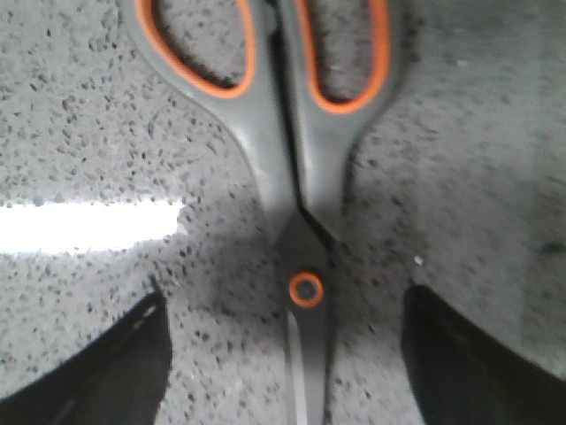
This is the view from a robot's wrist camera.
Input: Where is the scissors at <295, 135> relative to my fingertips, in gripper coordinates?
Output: 3 mm right, 44 mm up, 31 mm forward.
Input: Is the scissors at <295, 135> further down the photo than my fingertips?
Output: No.
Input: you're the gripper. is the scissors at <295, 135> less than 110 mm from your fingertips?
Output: Yes.
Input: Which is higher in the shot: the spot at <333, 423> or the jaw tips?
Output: The jaw tips.
